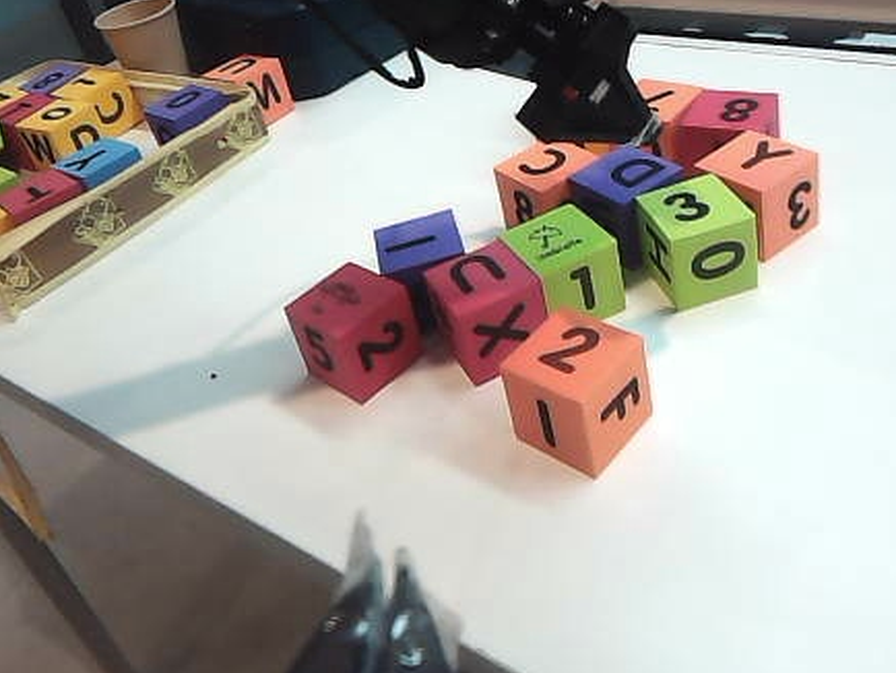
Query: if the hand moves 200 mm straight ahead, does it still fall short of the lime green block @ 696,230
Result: yes
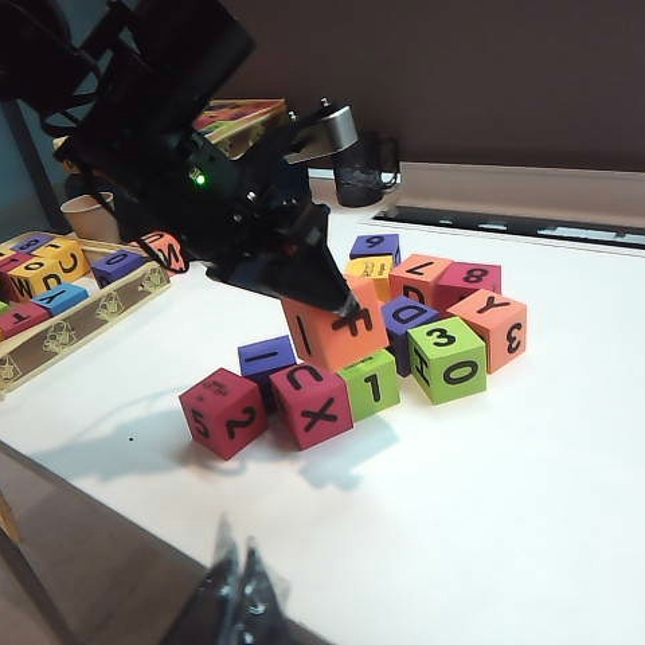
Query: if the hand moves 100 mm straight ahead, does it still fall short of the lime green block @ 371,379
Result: yes
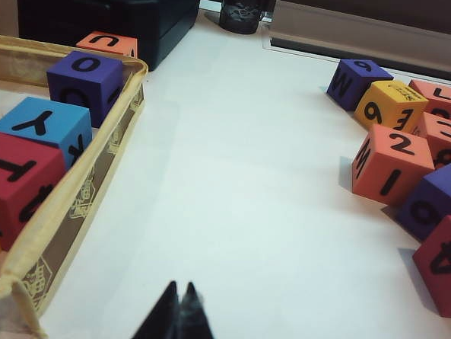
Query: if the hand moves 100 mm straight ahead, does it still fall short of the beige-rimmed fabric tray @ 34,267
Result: no
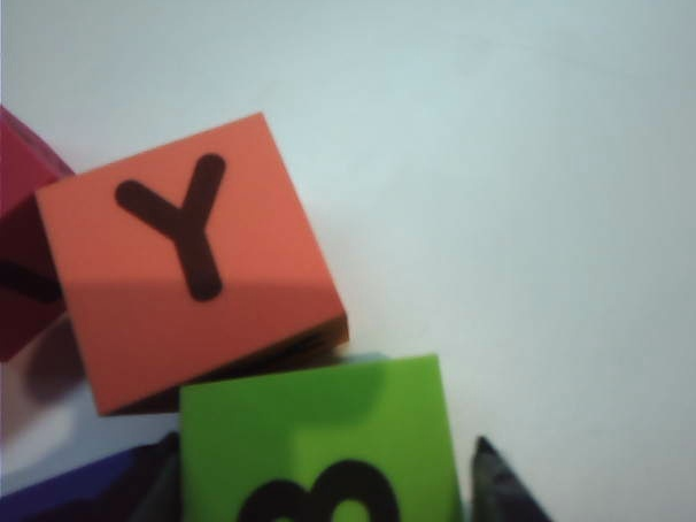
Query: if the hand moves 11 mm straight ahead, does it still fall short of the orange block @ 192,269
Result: yes
